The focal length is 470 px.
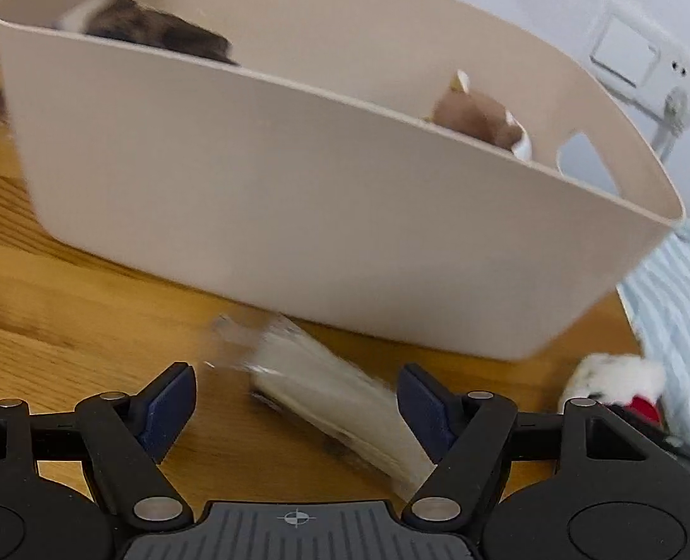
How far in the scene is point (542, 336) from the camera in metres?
0.205

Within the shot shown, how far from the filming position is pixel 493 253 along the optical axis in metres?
0.160

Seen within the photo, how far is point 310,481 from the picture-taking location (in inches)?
6.79

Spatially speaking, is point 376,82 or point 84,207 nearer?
point 84,207

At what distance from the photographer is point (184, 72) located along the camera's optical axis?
0.372 feet

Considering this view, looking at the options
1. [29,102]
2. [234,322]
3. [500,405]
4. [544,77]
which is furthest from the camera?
[544,77]

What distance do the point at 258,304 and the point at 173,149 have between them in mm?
86

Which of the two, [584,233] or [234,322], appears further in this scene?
[234,322]

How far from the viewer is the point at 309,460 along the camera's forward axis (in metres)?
0.178

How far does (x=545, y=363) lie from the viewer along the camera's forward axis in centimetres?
25.2

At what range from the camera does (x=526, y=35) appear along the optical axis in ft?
0.904

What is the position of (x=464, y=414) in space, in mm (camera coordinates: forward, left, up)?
(107, -29, -32)

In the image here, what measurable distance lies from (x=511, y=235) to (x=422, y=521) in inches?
4.43

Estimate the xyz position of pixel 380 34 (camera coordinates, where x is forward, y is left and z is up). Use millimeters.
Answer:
(287, -27, 164)

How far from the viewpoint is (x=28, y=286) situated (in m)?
0.182

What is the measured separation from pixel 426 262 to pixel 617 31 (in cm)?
38.5

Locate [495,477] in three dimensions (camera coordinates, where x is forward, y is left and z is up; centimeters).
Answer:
(7.7, -2.8, -3.5)

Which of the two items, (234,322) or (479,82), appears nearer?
(234,322)

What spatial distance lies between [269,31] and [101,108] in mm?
201

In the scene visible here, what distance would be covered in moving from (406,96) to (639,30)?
0.279m

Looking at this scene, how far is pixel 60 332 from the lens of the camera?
175mm

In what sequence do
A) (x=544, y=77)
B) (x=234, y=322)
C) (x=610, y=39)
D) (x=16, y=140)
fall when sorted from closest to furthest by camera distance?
(x=16, y=140) → (x=234, y=322) → (x=544, y=77) → (x=610, y=39)

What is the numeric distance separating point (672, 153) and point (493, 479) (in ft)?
1.874
